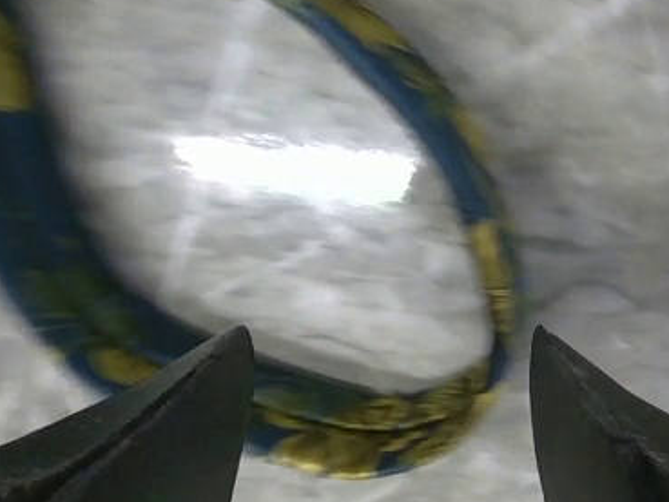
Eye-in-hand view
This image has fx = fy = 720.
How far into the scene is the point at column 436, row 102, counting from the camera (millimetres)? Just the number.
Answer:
170
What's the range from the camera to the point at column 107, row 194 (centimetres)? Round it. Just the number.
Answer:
23
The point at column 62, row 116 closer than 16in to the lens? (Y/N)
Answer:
Y
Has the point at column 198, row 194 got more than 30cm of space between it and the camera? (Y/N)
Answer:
N
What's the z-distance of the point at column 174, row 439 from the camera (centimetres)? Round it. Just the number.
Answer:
11
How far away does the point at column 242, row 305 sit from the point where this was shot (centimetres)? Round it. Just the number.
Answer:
22
